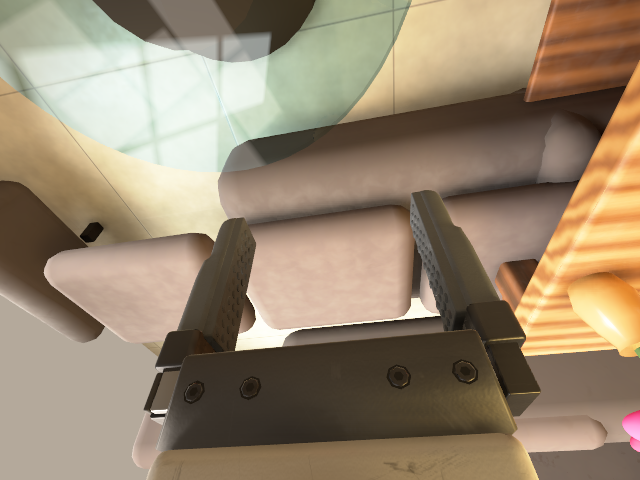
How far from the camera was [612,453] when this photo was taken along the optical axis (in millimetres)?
1893

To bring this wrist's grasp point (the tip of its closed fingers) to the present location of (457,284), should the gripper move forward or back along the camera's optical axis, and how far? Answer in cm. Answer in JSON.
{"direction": "back", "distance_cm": 4.3}

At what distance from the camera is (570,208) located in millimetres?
513

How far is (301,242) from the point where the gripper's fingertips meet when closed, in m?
0.705

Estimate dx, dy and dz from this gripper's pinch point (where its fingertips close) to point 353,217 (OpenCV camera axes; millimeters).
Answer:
(88, -53, 699)

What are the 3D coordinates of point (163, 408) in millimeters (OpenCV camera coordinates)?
(-38, 41, 74)

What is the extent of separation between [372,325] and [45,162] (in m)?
1.545

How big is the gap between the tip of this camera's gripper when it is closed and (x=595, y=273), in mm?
674

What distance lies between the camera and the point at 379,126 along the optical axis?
89.4 centimetres

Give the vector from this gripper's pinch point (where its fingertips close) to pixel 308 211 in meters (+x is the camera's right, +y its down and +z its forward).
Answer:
(-0.037, -0.075, 0.764)

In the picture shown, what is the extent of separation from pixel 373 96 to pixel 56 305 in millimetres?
1483

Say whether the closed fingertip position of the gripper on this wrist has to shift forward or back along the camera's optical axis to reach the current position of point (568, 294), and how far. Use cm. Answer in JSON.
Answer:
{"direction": "forward", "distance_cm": 46.9}

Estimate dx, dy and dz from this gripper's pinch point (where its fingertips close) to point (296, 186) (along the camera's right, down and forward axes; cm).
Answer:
(-6.9, -14.1, 71.7)

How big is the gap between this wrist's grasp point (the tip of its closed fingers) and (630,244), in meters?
0.647

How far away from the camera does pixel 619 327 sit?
1.662 feet

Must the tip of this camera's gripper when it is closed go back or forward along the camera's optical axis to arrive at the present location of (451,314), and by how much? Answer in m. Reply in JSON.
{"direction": "back", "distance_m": 0.045}

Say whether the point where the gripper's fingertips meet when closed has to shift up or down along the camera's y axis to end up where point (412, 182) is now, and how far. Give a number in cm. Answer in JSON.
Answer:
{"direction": "up", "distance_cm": 14.8}

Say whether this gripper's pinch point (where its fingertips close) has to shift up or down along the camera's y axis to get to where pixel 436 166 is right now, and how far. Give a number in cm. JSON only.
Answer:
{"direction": "up", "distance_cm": 18.6}

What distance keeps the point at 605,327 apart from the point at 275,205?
0.758 metres

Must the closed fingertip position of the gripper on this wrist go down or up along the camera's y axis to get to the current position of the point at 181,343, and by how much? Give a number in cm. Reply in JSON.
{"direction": "down", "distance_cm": 3.8}
